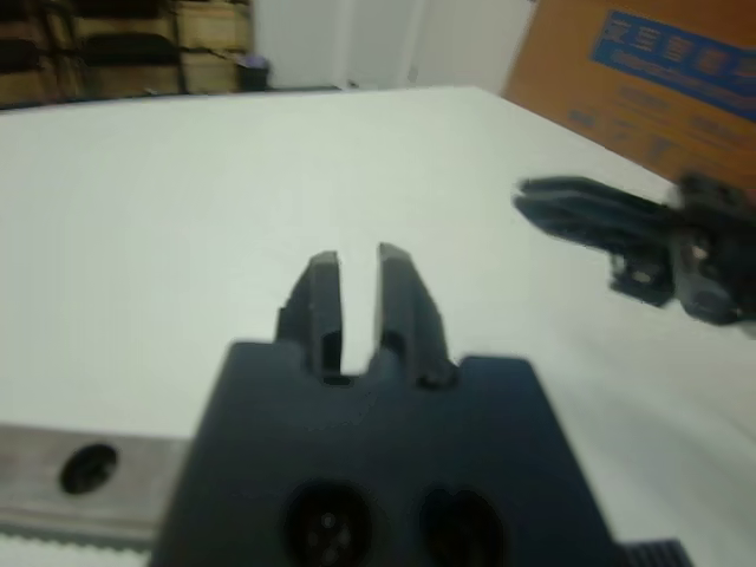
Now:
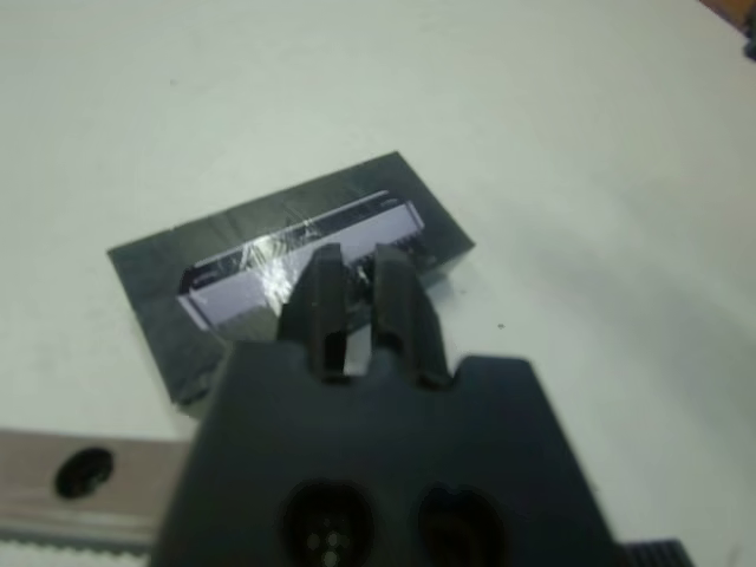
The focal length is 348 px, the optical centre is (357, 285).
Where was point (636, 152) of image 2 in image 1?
[592, 312]
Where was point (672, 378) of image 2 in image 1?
[645, 492]
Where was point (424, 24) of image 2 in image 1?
[425, 235]
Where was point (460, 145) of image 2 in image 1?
[463, 324]
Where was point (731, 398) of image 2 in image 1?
[695, 503]
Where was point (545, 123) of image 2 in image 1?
[520, 299]
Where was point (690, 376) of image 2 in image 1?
[659, 489]
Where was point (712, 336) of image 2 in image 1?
[673, 455]
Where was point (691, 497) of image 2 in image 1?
out of view
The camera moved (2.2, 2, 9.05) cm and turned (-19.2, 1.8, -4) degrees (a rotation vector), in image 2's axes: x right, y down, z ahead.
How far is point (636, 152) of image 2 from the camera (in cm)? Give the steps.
Match in image 1: (592, 312)
Lens distortion: small
Without the rotation = (592, 312) rotated by (19.2, -1.8, 4) degrees = (583, 210)
Parallax in y = 210 - 152 = 58 px
Pixels from centre = 210 - 285 = -75 px
Depth = (focal length × move down - pixels from centre × move ahead) / parallax = (348 × 2 - (-75) × 9.05) / 58 = (696 - (-678.75)) / 58 = 1374.75 / 58 = 23.7 cm
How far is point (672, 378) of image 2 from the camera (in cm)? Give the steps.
Match in image 1: (645, 492)
Lens distortion: small
Without the rotation = (645, 492) rotated by (19.2, -1.8, 4) degrees = (583, 369)
Parallax in x = 583 - 672 = -89 px
Pixels from centre = 583 - 357 = 226 px
Depth = (focal length × move right - pixels from centre × move ahead) / parallax = (348 × 2.2 - 226 × 9.05) / (-89) = (765.6 - 2045.3) / (-89) = -1279.7 / (-89) = 14.4 cm
